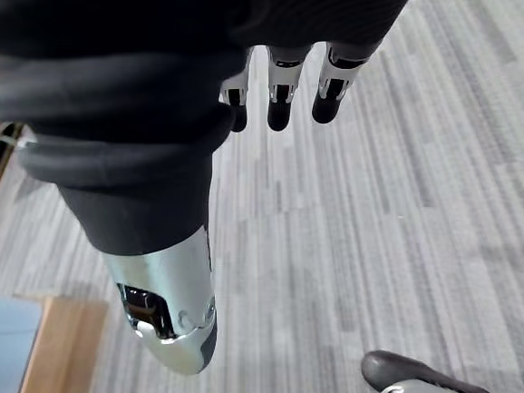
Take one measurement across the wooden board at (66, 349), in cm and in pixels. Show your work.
Actual span: about 19.6 cm
Opposite edges: (35, 343), (95, 355)
Span in pixels = sqrt((95 - 35)^2 + (355 - 343)^2) = 61 px
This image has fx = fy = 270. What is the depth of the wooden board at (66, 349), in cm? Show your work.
Depth = focal length * actual span / span in pixels = 270 * 19.6 / 61 = 86.8 cm
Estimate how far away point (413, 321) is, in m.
0.464
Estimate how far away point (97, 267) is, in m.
1.138
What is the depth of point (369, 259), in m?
0.543
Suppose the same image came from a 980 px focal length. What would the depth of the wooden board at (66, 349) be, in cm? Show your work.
Depth = focal length * actual span / span in pixels = 980 * 19.6 / 61 = 314.9 cm
